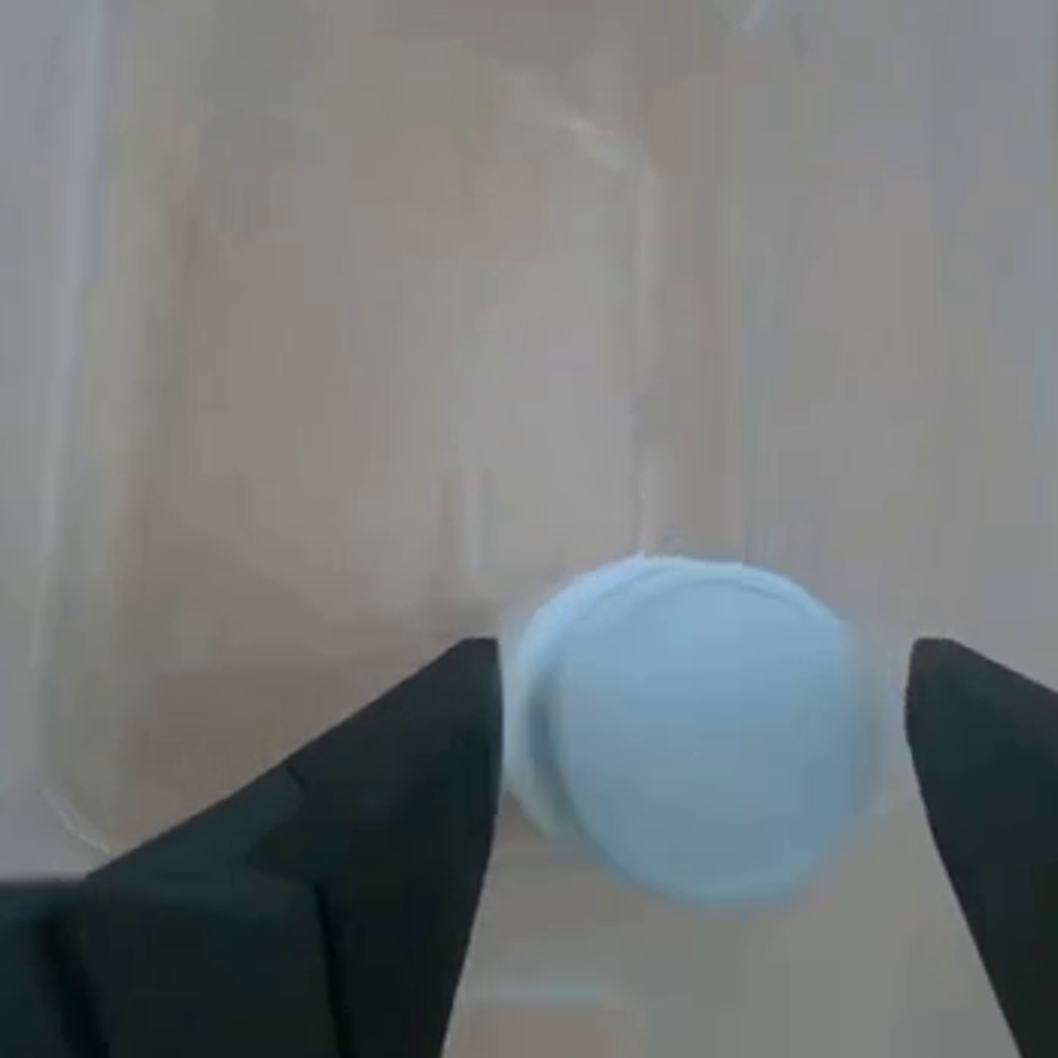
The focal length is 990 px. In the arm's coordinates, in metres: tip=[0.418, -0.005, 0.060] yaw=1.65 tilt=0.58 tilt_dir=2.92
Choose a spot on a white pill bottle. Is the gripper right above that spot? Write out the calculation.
White pill bottle: at (688, 728)
Spot straight below the gripper: (689, 702)
Offset right in the picture: about -0.003 m
Offset up in the picture: about -0.003 m
Picture right, in the arm's axes = (cos(yaw), sin(yaw)) = (cos(1.65), sin(1.65)) = (-0.079, 0.997)
Picture up, in the arm's axes = (-sin(yaw), cos(yaw)) = (-0.997, -0.079)
Move = offset right * picture right + offset up * picture up = -0.003 * (-0.079, 0.997) + (-0.003) * (-0.997, -0.079) = (0.003, -0.003) m
Goal = tip + move = (0.418, -0.005) + (0.003, -0.003) = (0.421, -0.008) m
Distance to move = sqrt(0.003^2 + (-0.003)^2) = 0.004 m
Lined up (within 0.02 m)? 0.004 < 0.02, so yes
